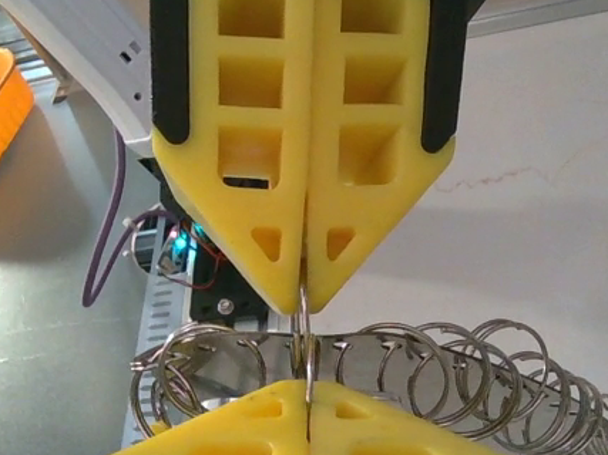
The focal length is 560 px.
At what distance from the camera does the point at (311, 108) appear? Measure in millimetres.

Depth: 93 millimetres.

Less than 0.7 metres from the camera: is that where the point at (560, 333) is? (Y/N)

Y

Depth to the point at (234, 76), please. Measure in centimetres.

It's roughly 9.3 centimetres from the lens.

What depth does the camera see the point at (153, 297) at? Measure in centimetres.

Estimated at 51.8 centimetres.

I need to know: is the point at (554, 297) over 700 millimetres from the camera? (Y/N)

N

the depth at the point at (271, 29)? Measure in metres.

The point at (271, 29) sits about 0.097 metres away.

